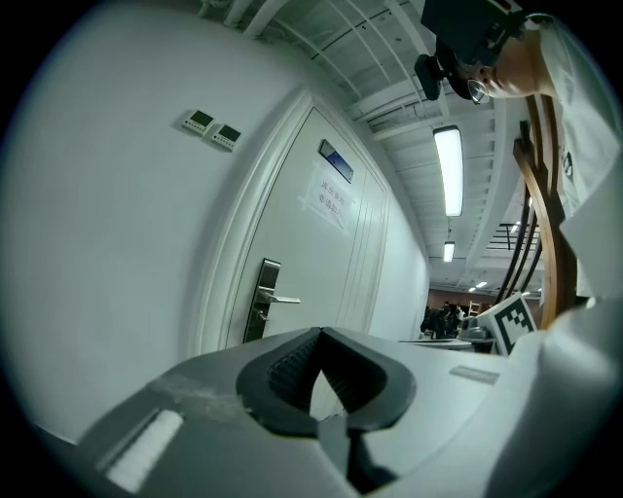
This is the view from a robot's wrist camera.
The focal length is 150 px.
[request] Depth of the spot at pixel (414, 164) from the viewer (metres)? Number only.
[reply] 1.251
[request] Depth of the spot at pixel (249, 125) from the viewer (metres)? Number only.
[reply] 0.429
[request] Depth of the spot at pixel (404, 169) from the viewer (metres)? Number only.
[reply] 1.366
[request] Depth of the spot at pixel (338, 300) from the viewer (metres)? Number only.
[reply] 0.791
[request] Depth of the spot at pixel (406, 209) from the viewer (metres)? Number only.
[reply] 1.652
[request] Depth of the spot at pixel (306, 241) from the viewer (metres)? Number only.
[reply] 0.638
